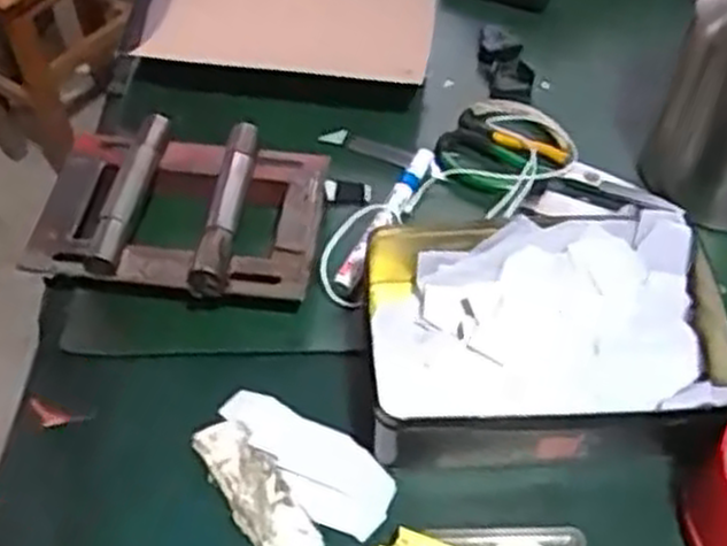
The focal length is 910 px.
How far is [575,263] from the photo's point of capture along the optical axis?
0.589 meters

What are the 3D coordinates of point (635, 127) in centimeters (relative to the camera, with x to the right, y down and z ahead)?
(21.5, -11.6, 70.8)

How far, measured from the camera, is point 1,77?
157.6 cm

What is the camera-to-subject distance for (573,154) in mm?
709

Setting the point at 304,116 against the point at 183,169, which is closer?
the point at 183,169

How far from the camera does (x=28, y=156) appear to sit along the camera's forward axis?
1.819m

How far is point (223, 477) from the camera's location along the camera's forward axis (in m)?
0.548

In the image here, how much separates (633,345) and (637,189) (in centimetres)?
15.6

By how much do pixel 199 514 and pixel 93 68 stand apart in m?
1.461

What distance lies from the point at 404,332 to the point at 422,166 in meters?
0.160

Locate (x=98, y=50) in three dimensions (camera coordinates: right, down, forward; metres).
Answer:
(-0.534, -0.450, 1.803)

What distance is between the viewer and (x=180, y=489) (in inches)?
22.03

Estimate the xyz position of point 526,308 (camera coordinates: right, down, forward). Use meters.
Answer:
(0.105, 0.022, 0.585)

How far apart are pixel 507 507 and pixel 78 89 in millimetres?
1600

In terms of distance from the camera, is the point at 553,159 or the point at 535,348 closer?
the point at 535,348

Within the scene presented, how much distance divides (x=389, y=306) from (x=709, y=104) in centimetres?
26.9

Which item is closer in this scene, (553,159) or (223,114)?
(553,159)

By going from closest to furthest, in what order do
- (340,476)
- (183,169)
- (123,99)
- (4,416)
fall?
(340,476), (183,169), (123,99), (4,416)

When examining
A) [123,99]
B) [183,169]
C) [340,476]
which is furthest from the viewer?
[123,99]

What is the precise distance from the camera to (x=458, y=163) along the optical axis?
714 mm

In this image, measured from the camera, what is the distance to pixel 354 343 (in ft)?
2.015

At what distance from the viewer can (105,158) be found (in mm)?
686

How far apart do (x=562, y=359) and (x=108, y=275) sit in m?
0.302
